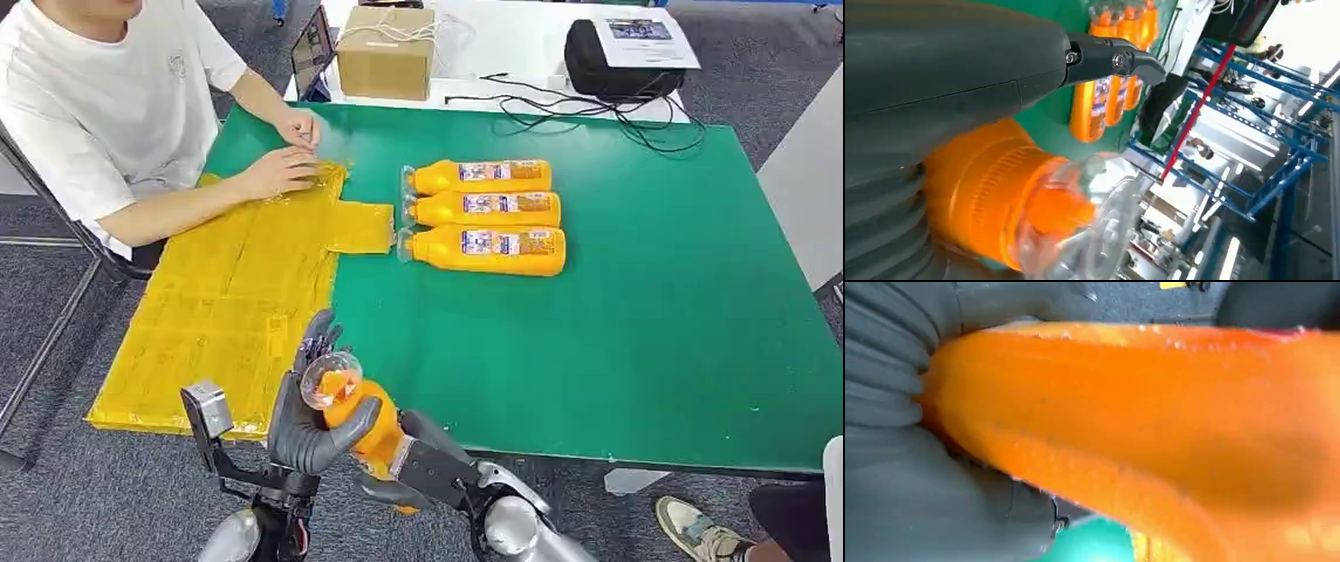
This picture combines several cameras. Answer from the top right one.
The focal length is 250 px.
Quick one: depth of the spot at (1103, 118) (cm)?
58.7 centimetres

